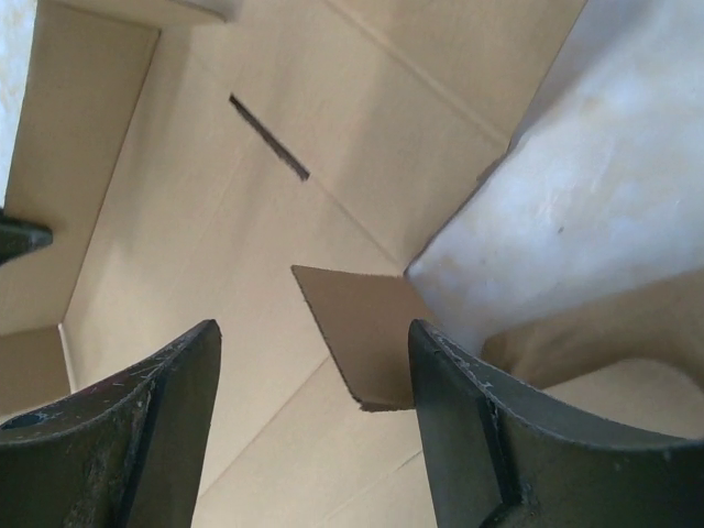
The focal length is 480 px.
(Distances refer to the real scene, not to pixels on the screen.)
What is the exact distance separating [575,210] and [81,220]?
0.30 m

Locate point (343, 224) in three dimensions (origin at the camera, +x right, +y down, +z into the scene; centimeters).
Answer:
(-0.4, -1.7, 21.1)

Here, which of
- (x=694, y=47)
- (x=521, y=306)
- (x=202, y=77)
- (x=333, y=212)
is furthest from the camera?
(x=202, y=77)

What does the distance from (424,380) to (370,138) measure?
0.11 metres

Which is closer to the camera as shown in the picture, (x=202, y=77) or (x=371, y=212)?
(x=371, y=212)

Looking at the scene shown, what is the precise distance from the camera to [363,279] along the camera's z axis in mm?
175

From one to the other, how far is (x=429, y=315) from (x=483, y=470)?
0.10 metres

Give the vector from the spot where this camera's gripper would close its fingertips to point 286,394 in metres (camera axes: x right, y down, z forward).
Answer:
(-0.022, 0.046, 0.098)

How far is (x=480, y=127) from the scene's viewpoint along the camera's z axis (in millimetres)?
172

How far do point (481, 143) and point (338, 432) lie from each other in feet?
0.48

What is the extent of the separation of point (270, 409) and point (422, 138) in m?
0.16

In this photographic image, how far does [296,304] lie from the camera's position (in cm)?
23.4

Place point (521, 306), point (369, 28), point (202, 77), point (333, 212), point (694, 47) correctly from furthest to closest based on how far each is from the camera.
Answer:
point (202, 77)
point (333, 212)
point (369, 28)
point (521, 306)
point (694, 47)

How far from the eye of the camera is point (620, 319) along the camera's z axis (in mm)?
154

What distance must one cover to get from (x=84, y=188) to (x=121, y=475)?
27.3cm

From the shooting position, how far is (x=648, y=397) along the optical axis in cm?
15.2

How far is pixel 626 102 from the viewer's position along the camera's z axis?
146mm

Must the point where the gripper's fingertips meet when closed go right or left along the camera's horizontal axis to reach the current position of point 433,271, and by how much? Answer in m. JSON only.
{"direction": "right", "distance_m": 0.044}

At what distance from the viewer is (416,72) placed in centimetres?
18.2

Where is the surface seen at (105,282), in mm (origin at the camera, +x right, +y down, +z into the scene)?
(-181, 13, 338)

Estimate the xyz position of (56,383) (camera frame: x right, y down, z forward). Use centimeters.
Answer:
(-23.3, 9.4, 36.0)

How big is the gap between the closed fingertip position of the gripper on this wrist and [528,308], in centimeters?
7.7

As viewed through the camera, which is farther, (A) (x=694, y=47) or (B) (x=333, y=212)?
(B) (x=333, y=212)

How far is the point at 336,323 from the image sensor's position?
14.5cm

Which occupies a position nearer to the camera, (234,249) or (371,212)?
(371,212)

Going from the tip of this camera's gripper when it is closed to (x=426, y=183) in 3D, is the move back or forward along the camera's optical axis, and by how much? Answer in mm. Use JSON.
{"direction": "forward", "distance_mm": 38}

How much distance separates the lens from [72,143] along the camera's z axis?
0.877ft
